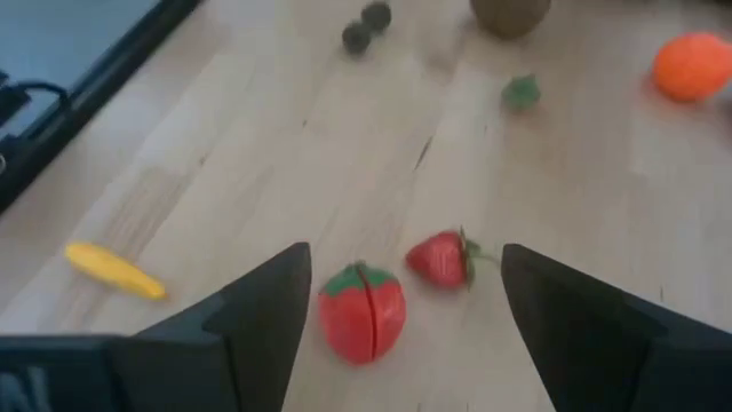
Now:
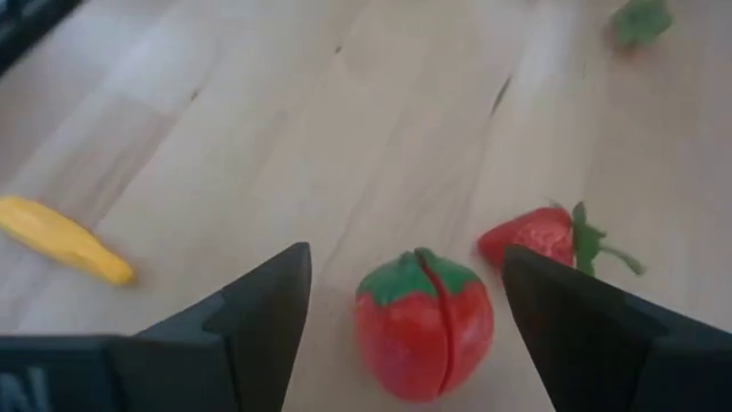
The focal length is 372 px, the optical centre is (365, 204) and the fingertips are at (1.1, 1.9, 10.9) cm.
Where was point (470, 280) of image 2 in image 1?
[388, 279]
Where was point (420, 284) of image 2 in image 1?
[354, 282]
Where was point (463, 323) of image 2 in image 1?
[382, 307]
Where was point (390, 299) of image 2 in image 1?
[338, 293]
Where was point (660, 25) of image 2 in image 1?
[535, 96]
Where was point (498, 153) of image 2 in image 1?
[422, 192]
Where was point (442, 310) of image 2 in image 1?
[368, 298]
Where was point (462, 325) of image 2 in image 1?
[382, 308]
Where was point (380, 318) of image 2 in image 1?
[330, 305]
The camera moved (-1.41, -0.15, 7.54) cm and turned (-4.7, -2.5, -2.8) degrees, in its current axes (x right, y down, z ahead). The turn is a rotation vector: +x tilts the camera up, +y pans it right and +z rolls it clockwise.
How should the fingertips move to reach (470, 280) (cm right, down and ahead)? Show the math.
In image 1: (388, 279)
Lens distortion: small
With the camera's turn undone = (388, 279) rotated by (4.7, 2.5, 2.8) degrees = (401, 249)
Shift in x = 401 − 470 = -69 px
Pixels from centre = 401 − 365 = 36 px
Depth = (focal length × move right − pixels from centre × move ahead) ÷ shift = (372 × (-1.41) − 36 × 7.54) ÷ (-69) = (-524.52 − 271.44) ÷ (-69) = -795.96 ÷ (-69) = 11.5 cm
Right of the camera = (x − centre x) × depth ÷ focal length = (470 − 365) × 11.5 ÷ 372 = 3.2 cm
Down from the camera = (y − centre y) × depth ÷ focal length = (280 − 204) × 11.5 ÷ 372 = 2.3 cm
Offset = (right, down, depth) − fingertips = (3.2, 2.3, 11.5) − (1.1, 1.9, 10.9) = (2.1, 0.4, 0.6) cm
Between the fingers? maybe
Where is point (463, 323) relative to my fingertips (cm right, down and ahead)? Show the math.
In image 1: (382, 307)
Lens distortion: small
With the camera's turn undone = (382, 307) rotated by (4.7, 2.5, 2.8) degrees = (394, 276)
Shift in x = 394 − 463 = -69 px
Pixels from centre = 394 − 365 = 29 px
Depth = (focal length × move right − pixels from centre × move ahead) ÷ shift = (372 × (-1.41) − 29 × 7.54) ÷ (-69) = (-524.52 − 218.66) ÷ (-69) = -743.18 ÷ (-69) = 10.8 cm
Right of the camera = (x − centre x) × depth ÷ focal length = (463 − 365) × 10.8 ÷ 372 = 2.8 cm
Down from the camera = (y − centre y) × depth ÷ focal length = (323 − 204) × 10.8 ÷ 372 = 3.5 cm
Offset = (right, down, depth) − fingertips = (2.8, 3.5, 10.8) − (1.1, 1.9, 10.9) = (1.7, 1.6, -0.1) cm
Between the fingers? maybe
